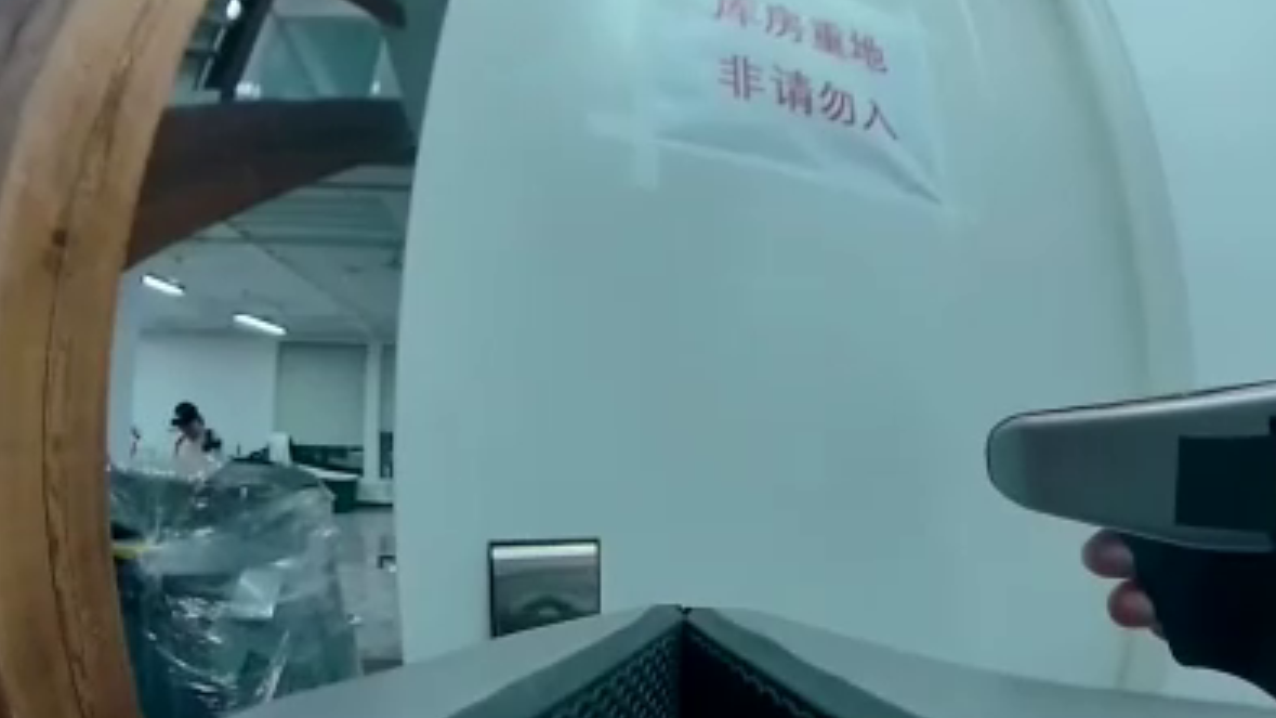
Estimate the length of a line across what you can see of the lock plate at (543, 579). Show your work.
True span ≈ 6.9 cm
Edges: (488, 588), (599, 588)
Span in pixels = 599 − 488 = 111 px
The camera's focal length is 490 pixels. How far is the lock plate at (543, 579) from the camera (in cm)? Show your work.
Depth = focal length × true span ÷ span in pixels = 490 × 6.9 ÷ 111 = 30.5 cm
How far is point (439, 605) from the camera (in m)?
0.267
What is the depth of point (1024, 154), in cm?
48.7
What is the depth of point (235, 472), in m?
0.738
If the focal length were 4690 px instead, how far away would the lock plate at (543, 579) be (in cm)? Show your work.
Depth = focal length × true span ÷ span in pixels = 4690 × 6.9 ÷ 111 = 291.5 cm
